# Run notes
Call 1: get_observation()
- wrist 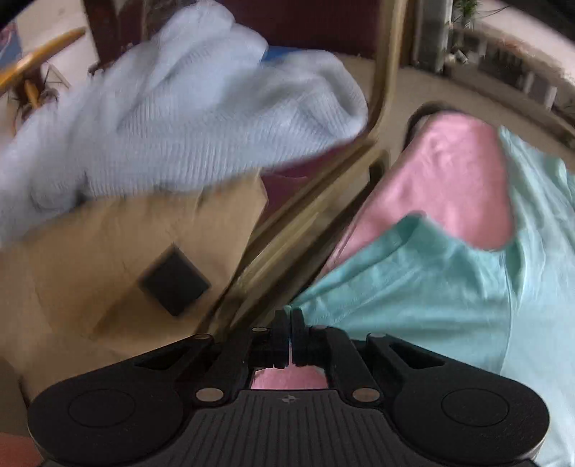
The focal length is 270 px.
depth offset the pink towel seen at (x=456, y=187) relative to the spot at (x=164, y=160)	137 millimetres
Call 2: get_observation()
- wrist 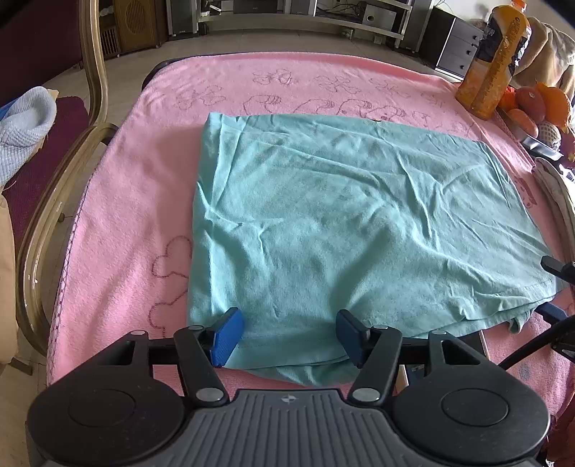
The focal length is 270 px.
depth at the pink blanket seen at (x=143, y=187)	208 millimetres
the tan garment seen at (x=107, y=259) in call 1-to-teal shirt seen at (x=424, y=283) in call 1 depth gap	61 millimetres
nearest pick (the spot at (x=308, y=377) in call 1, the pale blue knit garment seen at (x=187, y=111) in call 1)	the pale blue knit garment seen at (x=187, y=111) in call 1
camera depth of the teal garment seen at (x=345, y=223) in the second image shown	201 millimetres
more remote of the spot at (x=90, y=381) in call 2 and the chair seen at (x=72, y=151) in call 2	the chair seen at (x=72, y=151) in call 2
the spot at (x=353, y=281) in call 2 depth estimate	176 millimetres
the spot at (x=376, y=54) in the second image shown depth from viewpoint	1567 millimetres
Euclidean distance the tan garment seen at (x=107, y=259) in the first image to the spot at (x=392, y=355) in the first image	137 millimetres
